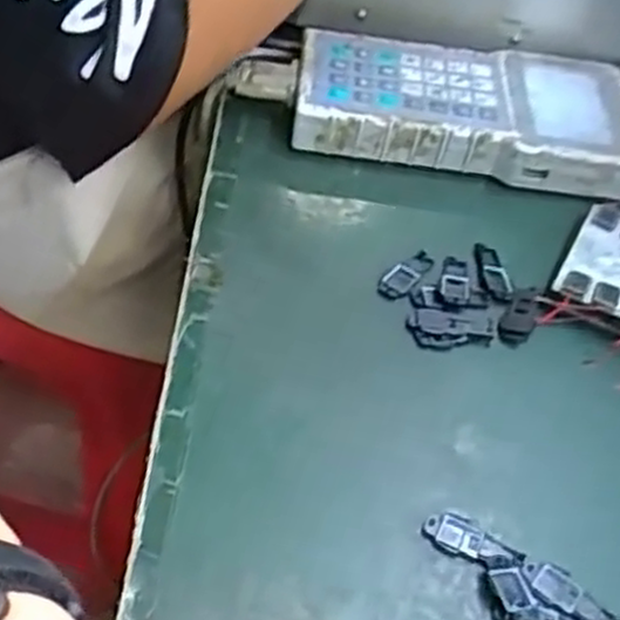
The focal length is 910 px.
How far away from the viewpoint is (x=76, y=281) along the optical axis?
0.712 m

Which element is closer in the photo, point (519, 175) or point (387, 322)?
point (387, 322)

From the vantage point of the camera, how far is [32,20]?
0.471 meters

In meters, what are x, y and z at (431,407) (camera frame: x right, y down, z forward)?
(0.055, 0.044, 0.416)

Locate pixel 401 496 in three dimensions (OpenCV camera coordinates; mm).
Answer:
(38, 78, 378)

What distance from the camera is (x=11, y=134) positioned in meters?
0.634

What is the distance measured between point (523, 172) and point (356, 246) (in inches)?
4.62

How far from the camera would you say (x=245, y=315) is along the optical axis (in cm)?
43.8

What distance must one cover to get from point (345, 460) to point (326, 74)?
0.834 feet

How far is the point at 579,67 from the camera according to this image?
583mm

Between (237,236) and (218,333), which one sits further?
(237,236)

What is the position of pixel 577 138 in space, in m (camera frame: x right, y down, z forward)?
(0.150, -0.096, 0.525)

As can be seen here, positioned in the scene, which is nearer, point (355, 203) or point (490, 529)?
point (490, 529)

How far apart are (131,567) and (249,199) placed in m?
0.226

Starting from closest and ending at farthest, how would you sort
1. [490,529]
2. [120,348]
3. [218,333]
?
[490,529], [218,333], [120,348]

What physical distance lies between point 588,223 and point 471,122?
87 mm

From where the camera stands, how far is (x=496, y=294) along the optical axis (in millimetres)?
468

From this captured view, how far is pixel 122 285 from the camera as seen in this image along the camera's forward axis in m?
0.695

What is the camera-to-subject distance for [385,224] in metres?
0.499

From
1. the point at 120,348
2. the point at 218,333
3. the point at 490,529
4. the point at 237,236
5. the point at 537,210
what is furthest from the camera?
the point at 120,348

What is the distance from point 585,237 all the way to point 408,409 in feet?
0.506

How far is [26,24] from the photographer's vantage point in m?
0.474

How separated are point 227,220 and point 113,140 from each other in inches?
3.85
